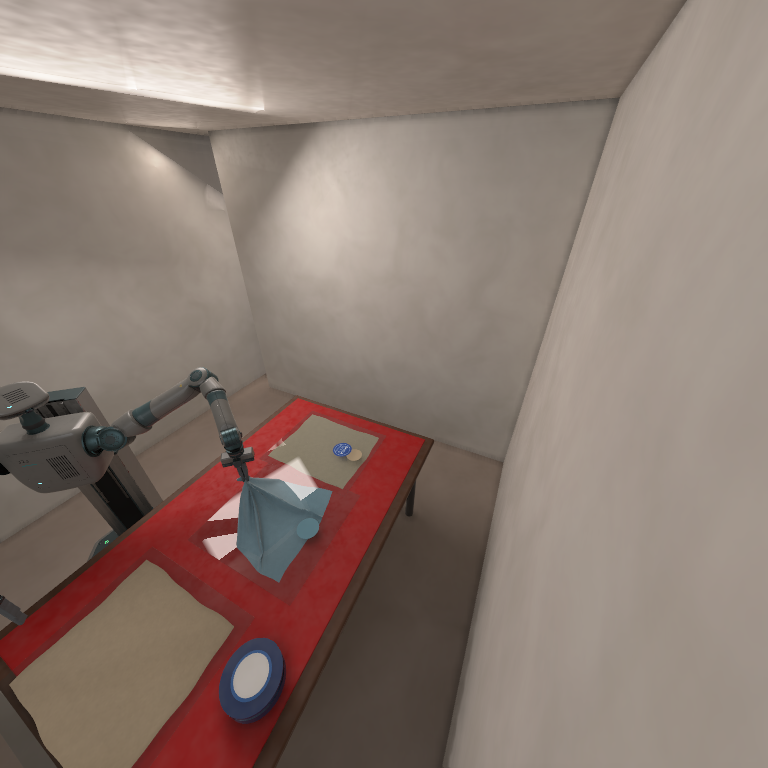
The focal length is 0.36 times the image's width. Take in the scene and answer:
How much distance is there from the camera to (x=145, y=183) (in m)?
2.32

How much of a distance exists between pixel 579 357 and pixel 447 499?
1.89 m

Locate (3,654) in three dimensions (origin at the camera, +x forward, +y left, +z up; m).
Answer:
(1.028, 1.284, -0.913)

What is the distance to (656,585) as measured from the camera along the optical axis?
248 millimetres

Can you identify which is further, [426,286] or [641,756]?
[426,286]

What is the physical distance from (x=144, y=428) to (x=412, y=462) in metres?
1.31

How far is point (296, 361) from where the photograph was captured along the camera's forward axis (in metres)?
3.25

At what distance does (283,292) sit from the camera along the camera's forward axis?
2.85 m

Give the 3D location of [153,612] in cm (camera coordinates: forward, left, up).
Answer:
(112.7, 85.2, -84.5)

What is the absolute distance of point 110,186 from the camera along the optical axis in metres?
2.14

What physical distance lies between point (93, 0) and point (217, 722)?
6.147 ft

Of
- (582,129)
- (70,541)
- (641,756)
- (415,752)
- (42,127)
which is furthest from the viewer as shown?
(70,541)

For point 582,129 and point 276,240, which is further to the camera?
point 276,240

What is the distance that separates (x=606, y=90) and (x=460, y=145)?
2.234ft

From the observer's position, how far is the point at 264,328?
3.21m

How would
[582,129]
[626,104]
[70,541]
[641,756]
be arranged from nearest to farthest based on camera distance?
[641,756] < [626,104] < [582,129] < [70,541]

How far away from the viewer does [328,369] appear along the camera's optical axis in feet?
10.15

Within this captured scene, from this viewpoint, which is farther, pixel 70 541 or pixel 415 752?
pixel 70 541

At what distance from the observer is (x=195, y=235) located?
274.0 cm

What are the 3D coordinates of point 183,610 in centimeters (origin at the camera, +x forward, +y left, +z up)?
(113.3, 74.5, -84.2)

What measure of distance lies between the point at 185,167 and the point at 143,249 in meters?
0.79

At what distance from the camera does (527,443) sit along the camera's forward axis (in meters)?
1.36

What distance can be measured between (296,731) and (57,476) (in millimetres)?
1538
